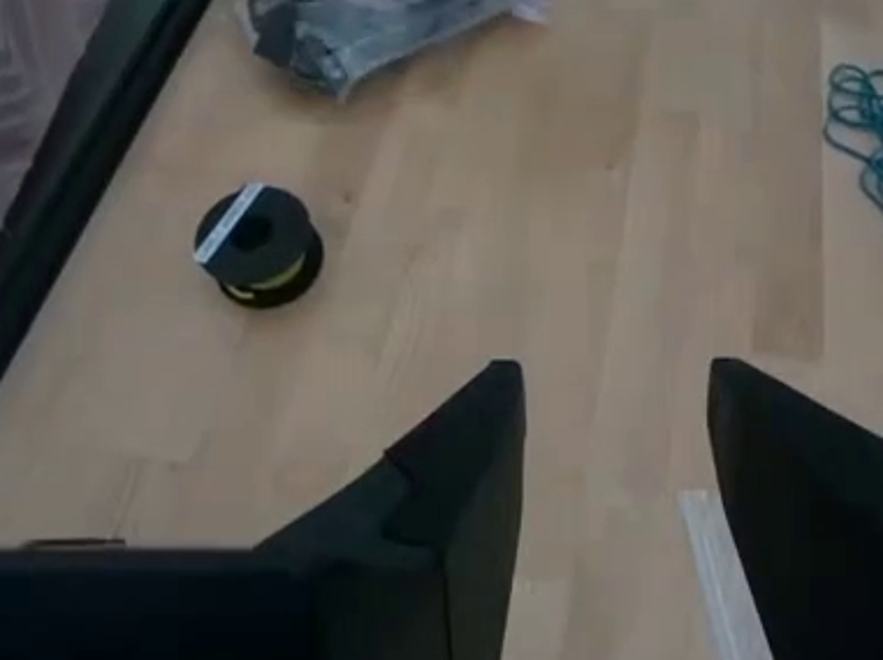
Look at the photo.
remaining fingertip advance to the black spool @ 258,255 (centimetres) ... 31
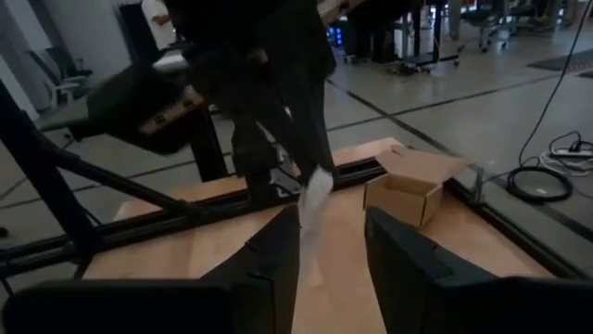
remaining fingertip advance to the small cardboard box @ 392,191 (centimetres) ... 35
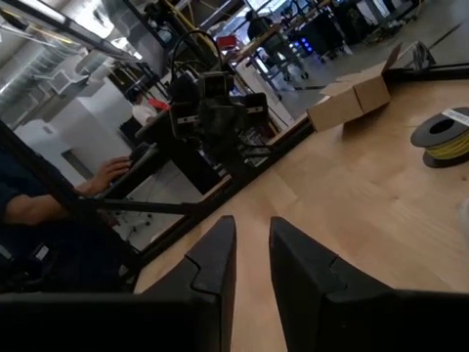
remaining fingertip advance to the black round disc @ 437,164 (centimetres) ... 25
